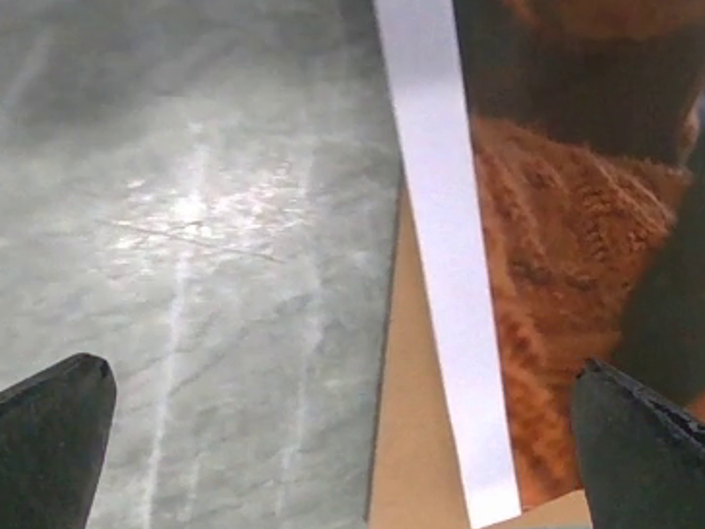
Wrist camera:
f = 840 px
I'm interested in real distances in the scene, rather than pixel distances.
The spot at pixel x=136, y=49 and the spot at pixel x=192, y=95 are 0.015m apart.
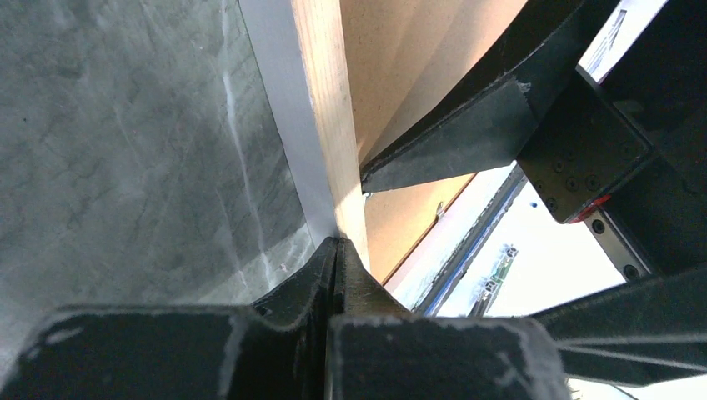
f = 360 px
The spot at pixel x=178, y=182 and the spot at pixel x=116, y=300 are 0.038m apart.
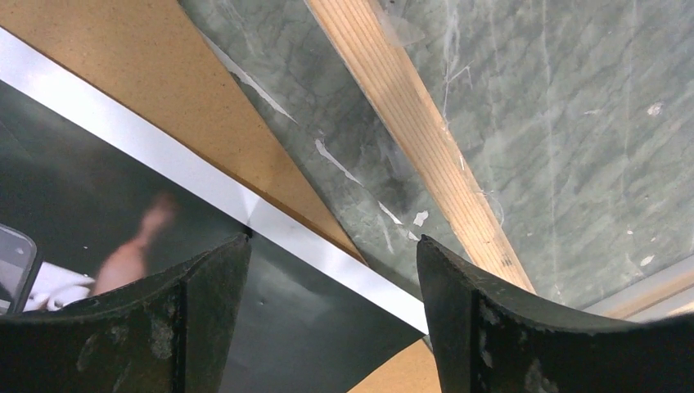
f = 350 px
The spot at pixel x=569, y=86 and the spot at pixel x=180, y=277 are 0.159m apart.
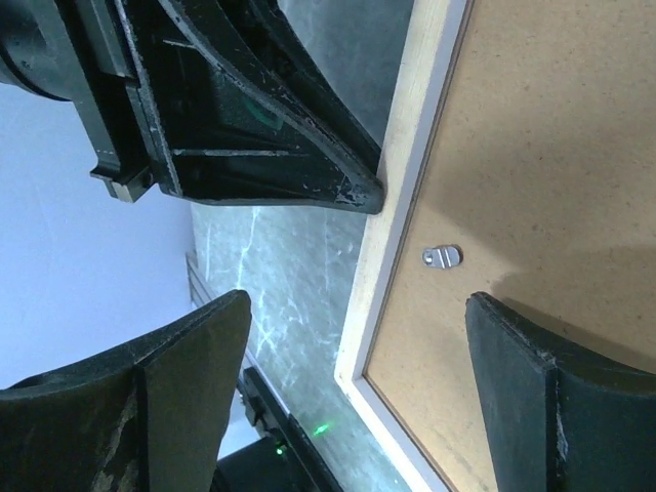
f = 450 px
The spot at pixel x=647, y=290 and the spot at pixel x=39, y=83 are 0.210m apart.
